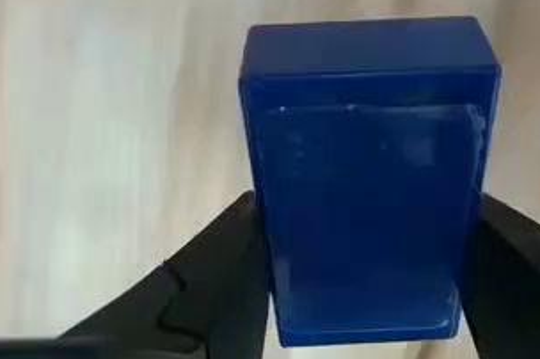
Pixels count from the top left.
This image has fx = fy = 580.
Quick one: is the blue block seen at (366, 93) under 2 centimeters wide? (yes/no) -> no
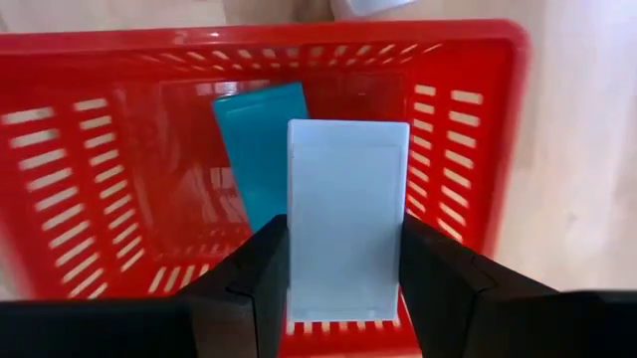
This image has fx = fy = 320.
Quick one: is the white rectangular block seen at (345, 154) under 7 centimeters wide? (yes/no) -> yes
